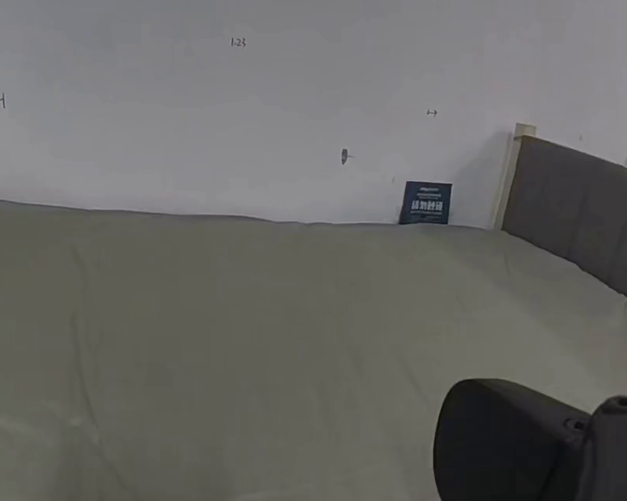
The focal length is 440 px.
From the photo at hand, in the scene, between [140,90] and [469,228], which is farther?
[469,228]

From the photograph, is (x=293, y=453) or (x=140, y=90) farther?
(x=140, y=90)

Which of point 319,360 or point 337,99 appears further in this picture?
point 337,99

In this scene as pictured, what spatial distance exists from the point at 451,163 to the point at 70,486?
52.19 inches

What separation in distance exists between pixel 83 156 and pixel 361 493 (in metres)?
1.014

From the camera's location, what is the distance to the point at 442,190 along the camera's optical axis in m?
1.411

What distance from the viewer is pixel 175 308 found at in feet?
2.294

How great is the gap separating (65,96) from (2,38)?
23.7 cm

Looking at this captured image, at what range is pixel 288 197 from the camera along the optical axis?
1255mm

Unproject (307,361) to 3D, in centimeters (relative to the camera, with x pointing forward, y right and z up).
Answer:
(64.6, -0.4, -16.2)

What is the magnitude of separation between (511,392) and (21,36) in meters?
1.213

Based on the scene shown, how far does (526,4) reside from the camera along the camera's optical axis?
49.28 inches

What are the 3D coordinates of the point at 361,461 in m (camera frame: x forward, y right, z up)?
(0.490, 0.066, -0.244)

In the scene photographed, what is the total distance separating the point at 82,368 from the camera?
50.9 centimetres

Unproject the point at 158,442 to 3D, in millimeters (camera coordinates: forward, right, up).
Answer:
(445, -157, -218)

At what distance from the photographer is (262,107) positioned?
44.40 inches

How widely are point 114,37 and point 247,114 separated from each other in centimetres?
40.4

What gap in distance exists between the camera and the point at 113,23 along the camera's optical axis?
91.3 cm

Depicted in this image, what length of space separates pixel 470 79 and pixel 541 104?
0.344 meters

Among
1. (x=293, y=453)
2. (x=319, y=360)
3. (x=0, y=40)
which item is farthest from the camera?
(x=0, y=40)

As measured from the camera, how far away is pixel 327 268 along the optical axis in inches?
37.90

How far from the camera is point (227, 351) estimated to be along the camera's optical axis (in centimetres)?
62.8

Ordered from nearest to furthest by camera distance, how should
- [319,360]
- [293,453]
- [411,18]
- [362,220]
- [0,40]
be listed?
[293,453]
[319,360]
[0,40]
[411,18]
[362,220]
